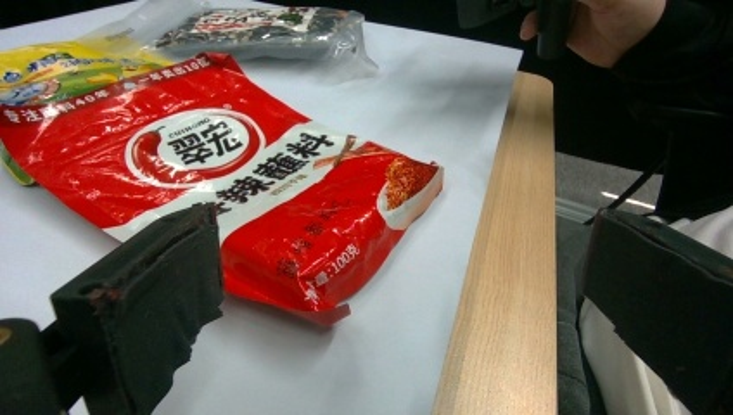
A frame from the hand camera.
| distance camera to the spot at pixel <519, 291> | 203 millimeters |
| distance camera to the spot at pixel <541, 180> | 286 millimeters |
| distance camera to the spot at pixel <303, 241> | 155 millimeters |
